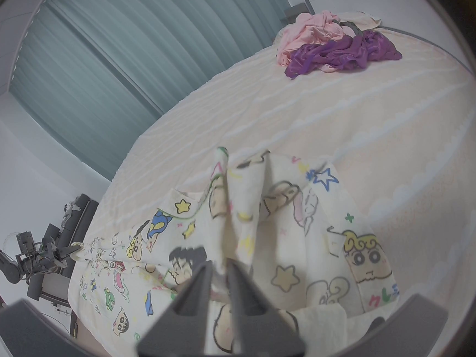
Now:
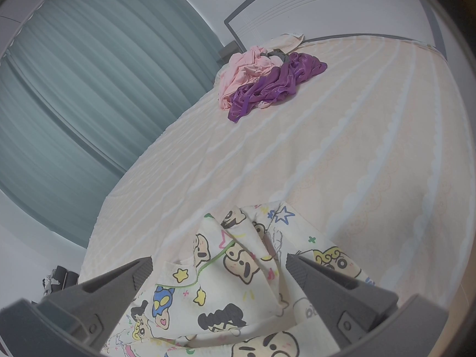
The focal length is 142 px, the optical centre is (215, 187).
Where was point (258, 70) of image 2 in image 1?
[327, 35]
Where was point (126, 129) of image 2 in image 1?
[172, 72]
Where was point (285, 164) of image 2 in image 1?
[341, 130]
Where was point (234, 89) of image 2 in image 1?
[298, 46]
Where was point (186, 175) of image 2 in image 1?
[225, 120]
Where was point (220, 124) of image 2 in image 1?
[274, 78]
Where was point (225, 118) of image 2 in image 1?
[281, 73]
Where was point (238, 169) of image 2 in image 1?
[285, 123]
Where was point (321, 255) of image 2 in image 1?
[355, 239]
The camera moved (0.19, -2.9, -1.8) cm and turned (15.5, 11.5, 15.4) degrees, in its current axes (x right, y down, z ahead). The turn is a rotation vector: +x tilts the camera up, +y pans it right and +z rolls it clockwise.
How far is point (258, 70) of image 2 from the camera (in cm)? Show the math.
Same point in image 1: (327, 35)
Lens distortion: too large to triangulate
Depth by eye ≈ 41.9 cm
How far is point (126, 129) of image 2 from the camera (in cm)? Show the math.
Same point in image 1: (172, 72)
Lens distortion: too large to triangulate
Depth by eye ≈ 122.5 cm
